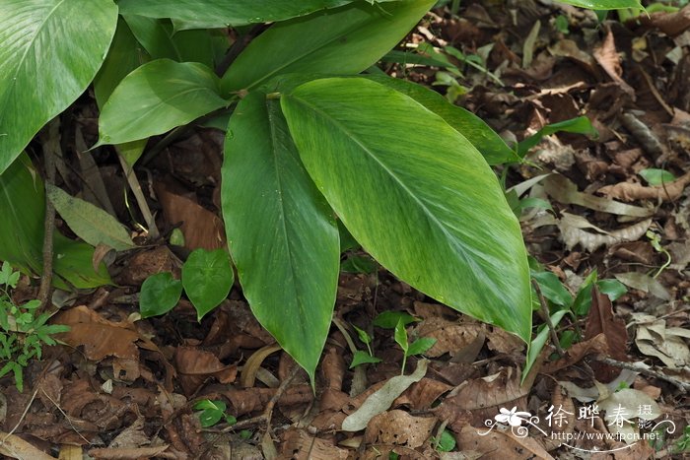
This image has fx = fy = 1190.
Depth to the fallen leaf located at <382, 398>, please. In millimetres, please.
1046 mm.
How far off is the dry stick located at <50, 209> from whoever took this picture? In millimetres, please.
1105 mm.
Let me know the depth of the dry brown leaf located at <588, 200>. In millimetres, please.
1309 mm.
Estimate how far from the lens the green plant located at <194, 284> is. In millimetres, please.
1041 mm.
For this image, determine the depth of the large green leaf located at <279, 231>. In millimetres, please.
989 mm.
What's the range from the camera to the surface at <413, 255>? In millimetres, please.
954 mm.
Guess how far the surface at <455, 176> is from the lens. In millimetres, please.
968 mm.
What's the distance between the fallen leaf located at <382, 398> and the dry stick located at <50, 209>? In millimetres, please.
355 mm.
